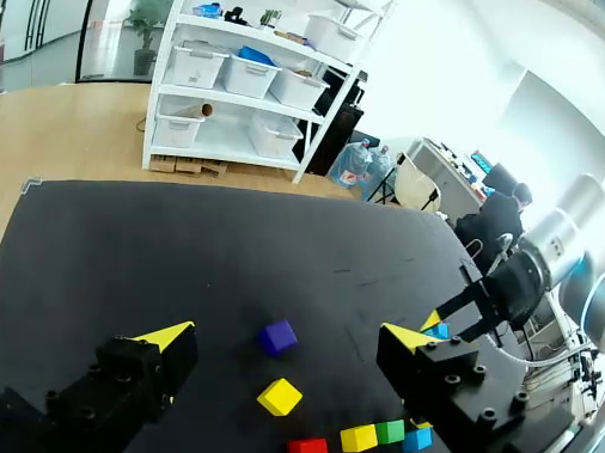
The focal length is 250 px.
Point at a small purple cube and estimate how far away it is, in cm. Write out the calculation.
Position in the image: (276, 337)
Endpoints: (263, 345), (292, 329)
Apparent span = √((292 − 263)² + (345 − 329)²) = 33 px
True span ≈ 3.6 cm
Depth = focal length × true span / apparent span = 250 × 3.6 / 33 = 27.3 cm
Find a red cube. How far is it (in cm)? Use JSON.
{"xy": [303, 451], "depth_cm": 17.7}
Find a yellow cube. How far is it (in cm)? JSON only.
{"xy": [281, 396], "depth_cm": 21.4}
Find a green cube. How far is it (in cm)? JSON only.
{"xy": [390, 432], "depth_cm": 21.5}
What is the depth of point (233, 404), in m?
0.21
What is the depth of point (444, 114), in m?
2.48
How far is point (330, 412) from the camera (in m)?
0.24
